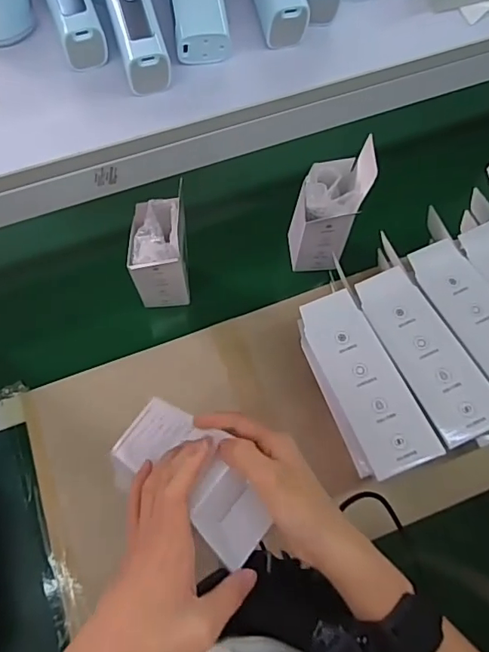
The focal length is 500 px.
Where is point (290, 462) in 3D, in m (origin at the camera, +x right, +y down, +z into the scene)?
(0.034, 0.104, 0.420)

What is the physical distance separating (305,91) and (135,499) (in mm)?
352

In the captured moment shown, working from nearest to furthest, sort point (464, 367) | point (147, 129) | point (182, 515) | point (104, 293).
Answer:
point (147, 129) → point (182, 515) → point (464, 367) → point (104, 293)

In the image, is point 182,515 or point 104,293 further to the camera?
point 104,293

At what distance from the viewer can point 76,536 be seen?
692 millimetres

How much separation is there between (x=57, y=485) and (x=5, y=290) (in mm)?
351

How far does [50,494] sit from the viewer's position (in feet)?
2.291

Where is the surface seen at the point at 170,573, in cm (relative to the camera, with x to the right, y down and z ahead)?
(-5.2, 16.7, 37.0)

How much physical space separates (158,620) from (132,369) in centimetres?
42.7

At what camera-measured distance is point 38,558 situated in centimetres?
67.4

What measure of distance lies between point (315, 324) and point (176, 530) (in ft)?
0.925

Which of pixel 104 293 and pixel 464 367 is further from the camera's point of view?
pixel 104 293

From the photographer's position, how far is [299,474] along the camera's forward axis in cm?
41.6

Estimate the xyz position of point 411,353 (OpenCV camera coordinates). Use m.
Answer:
(0.178, 0.026, 0.570)

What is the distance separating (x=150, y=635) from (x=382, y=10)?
1.638 feet

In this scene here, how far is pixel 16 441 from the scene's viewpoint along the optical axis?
705mm

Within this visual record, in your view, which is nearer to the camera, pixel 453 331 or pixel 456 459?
pixel 453 331

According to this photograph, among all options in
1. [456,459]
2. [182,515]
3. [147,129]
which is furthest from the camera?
[456,459]

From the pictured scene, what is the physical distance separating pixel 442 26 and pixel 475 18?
0.027 m

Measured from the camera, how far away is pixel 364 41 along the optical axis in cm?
39.3

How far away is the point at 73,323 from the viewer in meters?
0.876

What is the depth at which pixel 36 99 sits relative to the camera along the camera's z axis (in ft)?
1.131

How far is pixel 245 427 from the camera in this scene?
44.1 cm
